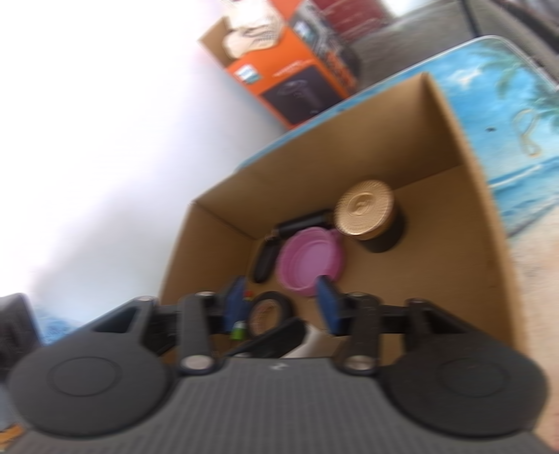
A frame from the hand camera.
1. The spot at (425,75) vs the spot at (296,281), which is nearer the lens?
the spot at (425,75)
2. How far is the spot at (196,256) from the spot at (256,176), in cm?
13 cm
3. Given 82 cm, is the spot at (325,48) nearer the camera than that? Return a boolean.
false
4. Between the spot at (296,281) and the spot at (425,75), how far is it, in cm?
24 cm
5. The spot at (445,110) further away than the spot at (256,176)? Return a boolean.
false
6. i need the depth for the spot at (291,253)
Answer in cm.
32 cm
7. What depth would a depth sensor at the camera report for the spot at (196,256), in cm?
34 cm
